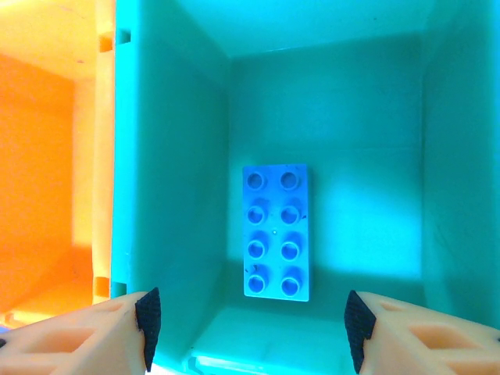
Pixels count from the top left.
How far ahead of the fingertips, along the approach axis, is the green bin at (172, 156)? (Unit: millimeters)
About 51 mm along the axis.
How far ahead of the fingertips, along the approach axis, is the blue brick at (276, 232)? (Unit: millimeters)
About 51 mm along the axis.
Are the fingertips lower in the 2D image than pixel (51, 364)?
No.
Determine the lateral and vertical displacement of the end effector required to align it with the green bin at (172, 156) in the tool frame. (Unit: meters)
It's 0.032 m to the left and 0.030 m up in the gripper's frame.
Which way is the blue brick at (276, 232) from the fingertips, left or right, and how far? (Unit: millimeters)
Estimate: 12 mm to the right.
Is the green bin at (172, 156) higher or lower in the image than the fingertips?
In the image, the green bin at (172, 156) appears higher than the fingertips.
